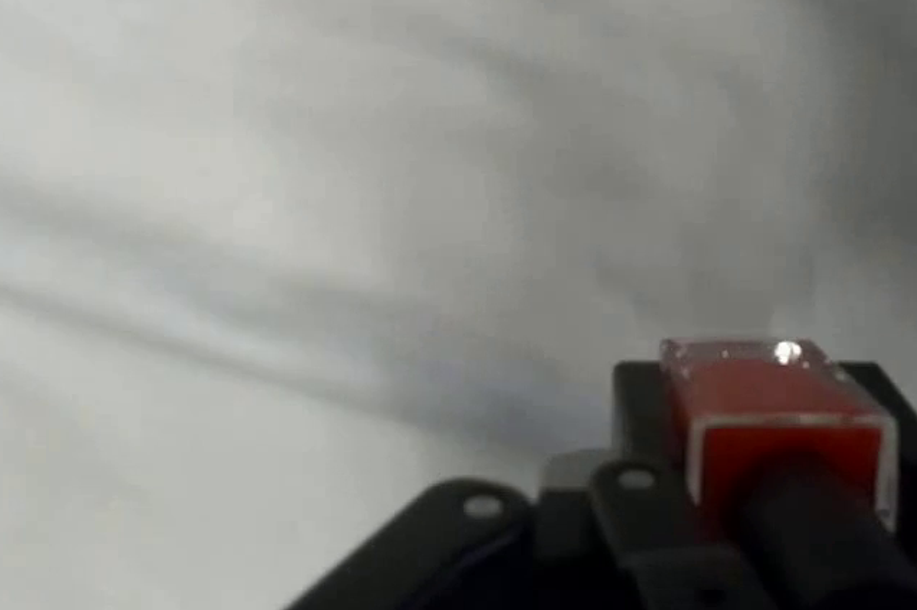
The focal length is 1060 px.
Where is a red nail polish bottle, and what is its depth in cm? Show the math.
Location: (765, 387)
Opposite edges: (684, 436), (895, 432)
Span in the image = sqrt((895 - 684)^2 + (436 - 432)^2) = 211 px
Physical span ≈ 2.8 cm
Distance from the camera = focal length * physical span / span in the image = 1060 * 2.8 / 211 = 14.1 cm
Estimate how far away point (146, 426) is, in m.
0.236
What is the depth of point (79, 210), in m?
0.225
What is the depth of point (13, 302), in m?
0.232
